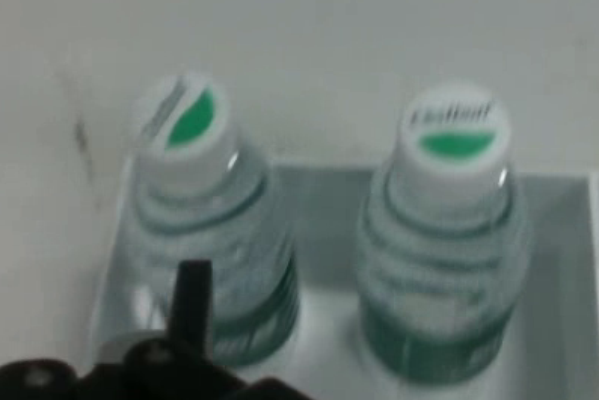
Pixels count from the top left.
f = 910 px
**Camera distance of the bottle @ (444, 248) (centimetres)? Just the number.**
29.1

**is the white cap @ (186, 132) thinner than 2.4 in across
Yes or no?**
Yes

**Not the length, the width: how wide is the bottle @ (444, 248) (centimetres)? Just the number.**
5.8

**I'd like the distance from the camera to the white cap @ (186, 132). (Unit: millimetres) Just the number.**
266

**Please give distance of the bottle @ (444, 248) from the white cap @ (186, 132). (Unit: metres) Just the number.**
0.092

